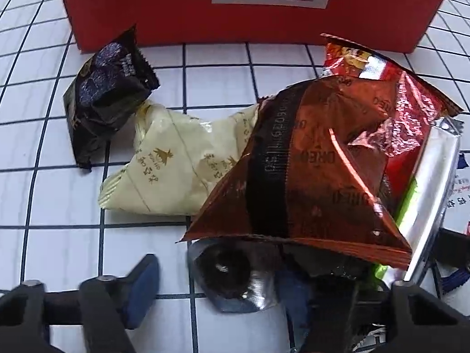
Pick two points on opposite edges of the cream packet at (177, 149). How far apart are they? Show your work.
Actual size ≈ 4.9 cm
Edges: (176, 215), (179, 112)
Size in pixels = √((179 - 176)² + (215 - 112)²) = 103 px
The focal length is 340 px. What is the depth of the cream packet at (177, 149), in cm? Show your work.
Depth = focal length × actual size / size in pixels = 340 × 4.9 / 103 = 16.2 cm
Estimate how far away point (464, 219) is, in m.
0.17
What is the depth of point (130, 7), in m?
0.20
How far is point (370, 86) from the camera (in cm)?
13.2
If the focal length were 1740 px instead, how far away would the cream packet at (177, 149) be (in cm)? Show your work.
Depth = focal length × actual size / size in pixels = 1740 × 4.9 / 103 = 82.8 cm
